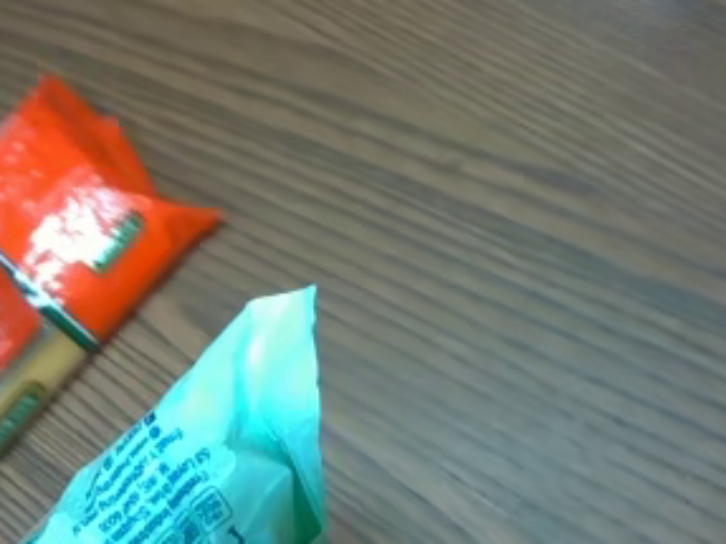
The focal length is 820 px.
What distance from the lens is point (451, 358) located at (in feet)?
0.950

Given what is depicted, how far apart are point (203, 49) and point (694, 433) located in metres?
0.231

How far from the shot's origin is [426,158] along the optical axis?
0.316 m

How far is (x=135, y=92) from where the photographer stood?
0.326 meters

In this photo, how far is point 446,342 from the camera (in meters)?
0.291

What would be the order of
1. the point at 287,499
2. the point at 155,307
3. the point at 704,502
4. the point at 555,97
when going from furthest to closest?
the point at 555,97 → the point at 155,307 → the point at 704,502 → the point at 287,499

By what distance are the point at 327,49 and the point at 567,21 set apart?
0.094 m

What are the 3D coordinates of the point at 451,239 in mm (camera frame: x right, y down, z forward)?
(31, -11, 305)

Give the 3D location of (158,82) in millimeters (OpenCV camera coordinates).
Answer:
(-83, -76, 328)

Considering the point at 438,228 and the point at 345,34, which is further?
the point at 345,34

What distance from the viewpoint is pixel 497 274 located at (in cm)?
30.0

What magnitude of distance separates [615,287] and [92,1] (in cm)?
23.8

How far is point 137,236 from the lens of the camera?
0.276m

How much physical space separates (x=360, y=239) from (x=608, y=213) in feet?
0.293

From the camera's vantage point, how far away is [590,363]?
28.9 centimetres

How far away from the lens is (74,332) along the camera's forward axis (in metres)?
0.269

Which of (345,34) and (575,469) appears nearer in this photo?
(575,469)

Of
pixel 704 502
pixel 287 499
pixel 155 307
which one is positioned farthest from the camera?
pixel 155 307

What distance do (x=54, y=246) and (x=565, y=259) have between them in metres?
0.178

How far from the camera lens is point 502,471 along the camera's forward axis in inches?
10.86

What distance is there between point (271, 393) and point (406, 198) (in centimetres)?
22.7

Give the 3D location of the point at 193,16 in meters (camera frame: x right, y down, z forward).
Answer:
(-0.070, -0.104, 0.339)

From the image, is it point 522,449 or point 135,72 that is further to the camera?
point 135,72
